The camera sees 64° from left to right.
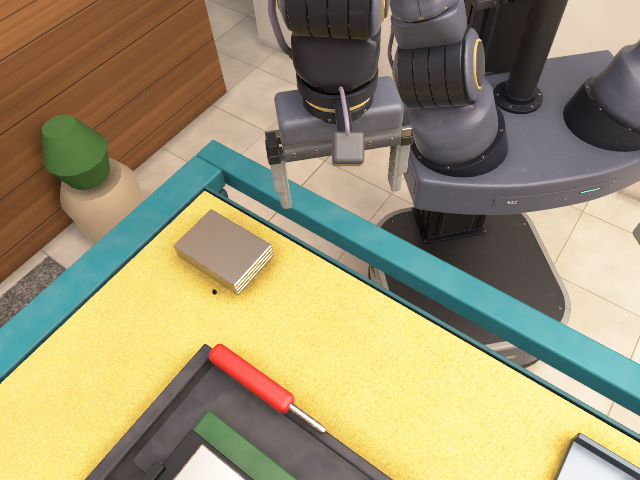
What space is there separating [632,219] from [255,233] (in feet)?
4.938

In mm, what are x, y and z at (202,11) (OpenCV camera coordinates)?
(-441, -857, 1926)

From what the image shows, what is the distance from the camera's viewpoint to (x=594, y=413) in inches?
26.15

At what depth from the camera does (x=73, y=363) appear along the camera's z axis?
2.407 feet

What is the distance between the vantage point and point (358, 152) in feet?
1.246

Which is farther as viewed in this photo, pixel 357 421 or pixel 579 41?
pixel 579 41

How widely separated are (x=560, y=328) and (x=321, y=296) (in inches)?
13.62

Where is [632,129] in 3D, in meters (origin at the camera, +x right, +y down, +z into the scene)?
(0.514, -0.182, 0.844)

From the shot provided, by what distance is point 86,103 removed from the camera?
66.83 inches

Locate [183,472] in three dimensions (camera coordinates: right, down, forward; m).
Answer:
(-0.157, 0.267, 0.590)

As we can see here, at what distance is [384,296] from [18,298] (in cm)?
144.7

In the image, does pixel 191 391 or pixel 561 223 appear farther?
pixel 561 223

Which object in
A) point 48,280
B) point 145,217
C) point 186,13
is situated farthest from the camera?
point 186,13

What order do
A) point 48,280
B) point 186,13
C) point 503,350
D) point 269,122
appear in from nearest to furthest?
point 503,350, point 48,280, point 186,13, point 269,122

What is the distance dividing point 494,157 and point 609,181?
0.693 ft

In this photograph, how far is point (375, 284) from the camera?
2.580 ft

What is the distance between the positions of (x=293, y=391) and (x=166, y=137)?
1.626 meters

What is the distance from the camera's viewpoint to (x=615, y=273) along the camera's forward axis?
5.438ft

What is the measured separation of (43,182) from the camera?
67.03 inches

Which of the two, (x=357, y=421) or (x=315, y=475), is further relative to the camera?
(x=357, y=421)

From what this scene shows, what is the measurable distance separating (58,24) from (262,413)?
1.383m

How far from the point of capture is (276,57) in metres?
2.382

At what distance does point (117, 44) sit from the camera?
1690mm
